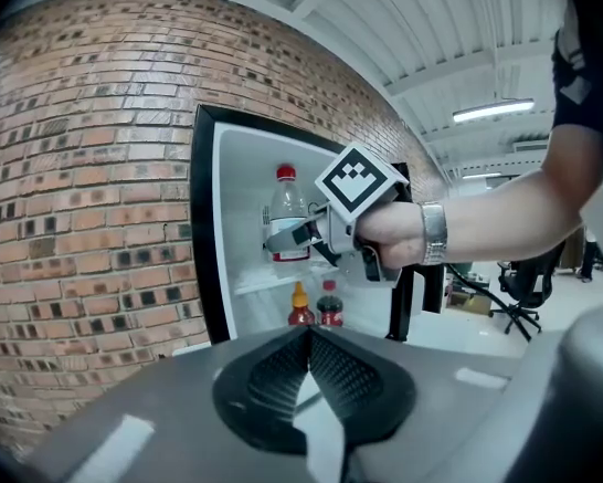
Distance of pixel (175, 186) from the lens? Answer in a sentence.
The range from the camera to pixel (175, 186) is 41.4 centimeters.

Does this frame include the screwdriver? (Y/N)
N.

is the camera less than 20 centimeters away from the red cap @ (329, 285)
(Y/N)
If it isn't there, say 'None'.
N.

